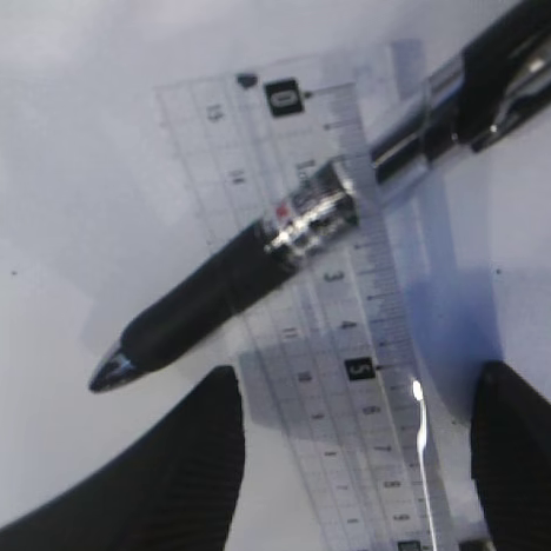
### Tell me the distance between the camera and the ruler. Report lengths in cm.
approx. 10.6 cm

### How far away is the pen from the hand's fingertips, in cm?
approx. 7.4 cm

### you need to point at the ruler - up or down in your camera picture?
up

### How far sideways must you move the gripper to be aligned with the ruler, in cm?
left: 0.5 cm

